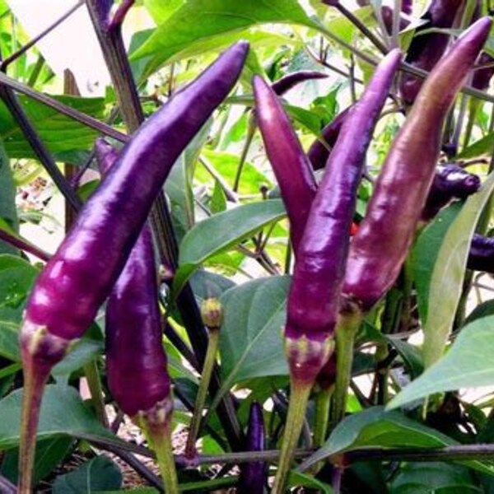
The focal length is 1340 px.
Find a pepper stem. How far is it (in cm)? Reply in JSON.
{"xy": [30, 421], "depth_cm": 30.5}
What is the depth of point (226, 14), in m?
0.40
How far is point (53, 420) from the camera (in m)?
0.37
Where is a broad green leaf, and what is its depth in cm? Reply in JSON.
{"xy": [253, 332], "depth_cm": 40.2}
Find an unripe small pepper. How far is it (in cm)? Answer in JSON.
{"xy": [407, 175], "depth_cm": 33.0}
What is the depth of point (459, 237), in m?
0.35
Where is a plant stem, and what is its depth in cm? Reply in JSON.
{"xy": [202, 392], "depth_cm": 35.3}
